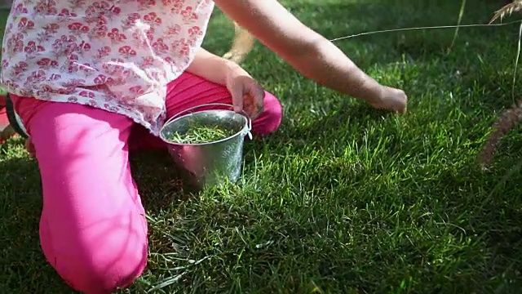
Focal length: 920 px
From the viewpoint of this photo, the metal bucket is 1.48 m away.
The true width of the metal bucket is 0.14 m.
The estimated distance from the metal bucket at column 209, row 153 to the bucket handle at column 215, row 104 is 0.17 m.
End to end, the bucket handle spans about 0.14 m.
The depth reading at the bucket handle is 1.63 m.
